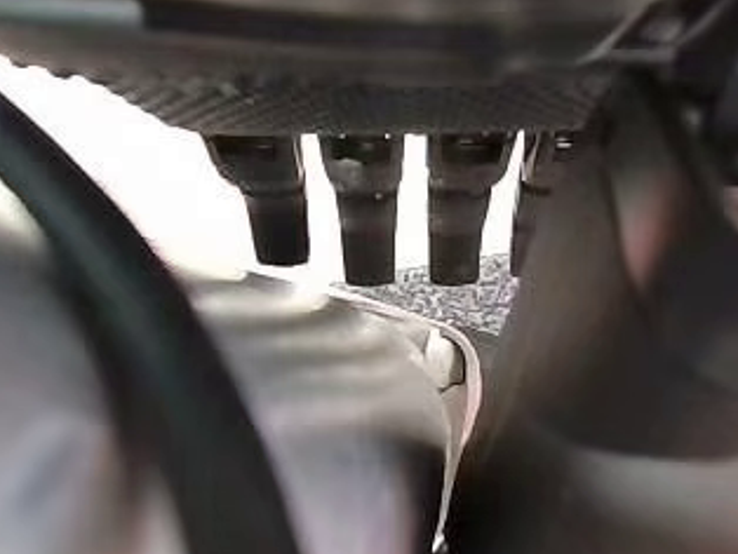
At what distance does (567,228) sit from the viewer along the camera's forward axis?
0.232 ft

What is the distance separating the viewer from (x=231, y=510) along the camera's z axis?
62 millimetres

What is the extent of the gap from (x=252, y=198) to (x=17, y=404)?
0.311 ft

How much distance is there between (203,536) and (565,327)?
0.037 metres

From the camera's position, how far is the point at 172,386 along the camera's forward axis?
0.064 m

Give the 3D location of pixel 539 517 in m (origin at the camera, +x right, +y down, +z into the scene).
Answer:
(0.017, 0.024, 0.069)

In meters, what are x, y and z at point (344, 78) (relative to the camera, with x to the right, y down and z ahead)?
(-0.002, -0.019, 0.070)

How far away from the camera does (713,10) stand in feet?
0.182

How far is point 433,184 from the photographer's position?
0.474ft

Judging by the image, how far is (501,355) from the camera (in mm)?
82

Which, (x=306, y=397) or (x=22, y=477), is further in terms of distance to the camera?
(x=306, y=397)

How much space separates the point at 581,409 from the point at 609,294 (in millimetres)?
11

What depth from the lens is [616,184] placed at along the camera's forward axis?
6.3cm

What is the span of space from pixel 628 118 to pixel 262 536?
1.95 inches

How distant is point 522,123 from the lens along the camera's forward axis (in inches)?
3.22

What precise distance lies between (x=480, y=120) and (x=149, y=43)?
36 millimetres

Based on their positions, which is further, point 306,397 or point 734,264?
point 306,397

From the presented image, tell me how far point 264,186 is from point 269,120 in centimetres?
5.5

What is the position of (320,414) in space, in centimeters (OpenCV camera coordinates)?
(-0.5, 1.5, 7.5)

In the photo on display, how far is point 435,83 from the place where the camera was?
70mm
